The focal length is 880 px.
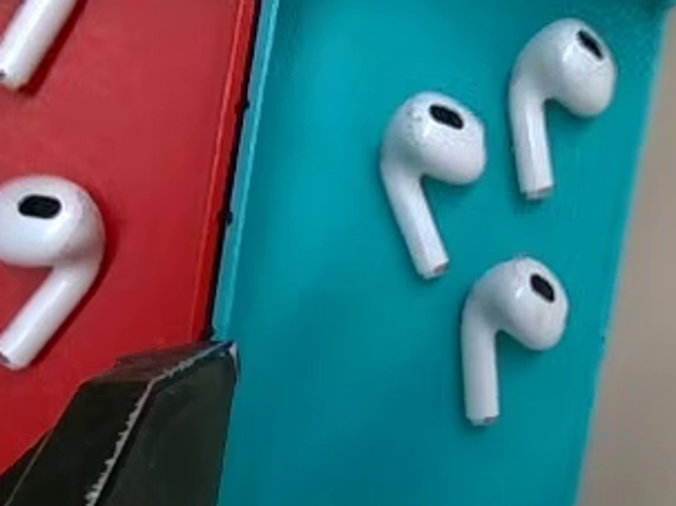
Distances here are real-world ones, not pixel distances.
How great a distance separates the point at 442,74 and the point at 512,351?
0.053 m

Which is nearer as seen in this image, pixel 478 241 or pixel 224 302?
pixel 224 302

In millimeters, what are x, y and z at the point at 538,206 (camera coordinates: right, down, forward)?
(38, -9, 164)

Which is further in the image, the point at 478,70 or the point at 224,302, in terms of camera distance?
the point at 478,70

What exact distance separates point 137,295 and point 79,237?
1.4 centimetres

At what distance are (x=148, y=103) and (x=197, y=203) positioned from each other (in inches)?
0.72

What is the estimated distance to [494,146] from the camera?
0.535ft

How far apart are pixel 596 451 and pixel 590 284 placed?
33mm

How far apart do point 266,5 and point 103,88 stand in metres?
0.038

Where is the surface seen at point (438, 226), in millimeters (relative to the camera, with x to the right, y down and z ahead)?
(19, -5, 162)

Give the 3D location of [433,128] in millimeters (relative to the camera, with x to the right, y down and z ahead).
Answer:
(17, -21, 151)

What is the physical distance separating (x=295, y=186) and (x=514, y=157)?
41mm

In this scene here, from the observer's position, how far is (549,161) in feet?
0.526

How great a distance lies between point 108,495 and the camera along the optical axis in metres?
0.066

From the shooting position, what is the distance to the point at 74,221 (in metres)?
0.145

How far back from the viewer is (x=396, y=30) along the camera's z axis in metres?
0.159

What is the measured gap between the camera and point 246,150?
0.418ft

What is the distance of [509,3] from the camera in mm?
161

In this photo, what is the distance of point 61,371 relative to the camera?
0.153 m

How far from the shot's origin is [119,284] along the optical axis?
0.154m
